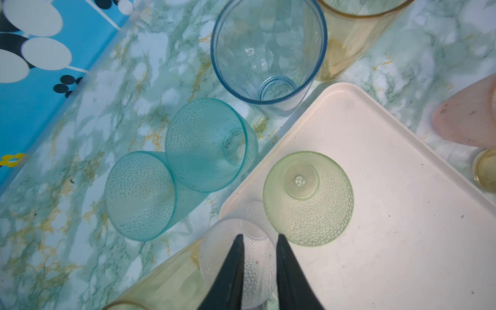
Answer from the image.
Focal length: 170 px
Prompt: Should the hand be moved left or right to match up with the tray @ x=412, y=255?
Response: right

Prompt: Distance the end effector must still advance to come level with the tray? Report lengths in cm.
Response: 7.4 cm

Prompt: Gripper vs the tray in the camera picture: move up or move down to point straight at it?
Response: down

